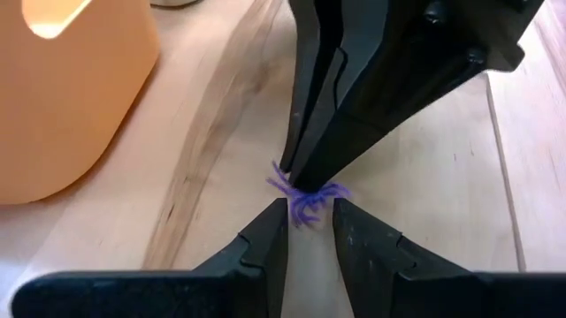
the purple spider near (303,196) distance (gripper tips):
0.8 cm
